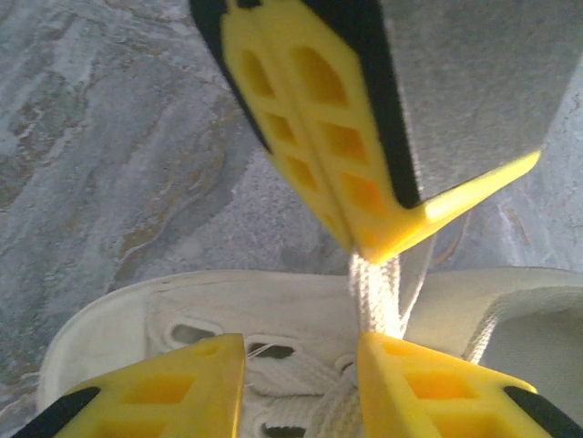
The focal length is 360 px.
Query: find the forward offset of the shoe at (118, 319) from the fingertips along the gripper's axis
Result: 38 mm.
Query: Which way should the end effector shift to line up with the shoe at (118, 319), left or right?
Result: Left.
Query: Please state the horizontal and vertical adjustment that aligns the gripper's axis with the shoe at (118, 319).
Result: Left by 70 mm; down by 22 mm.
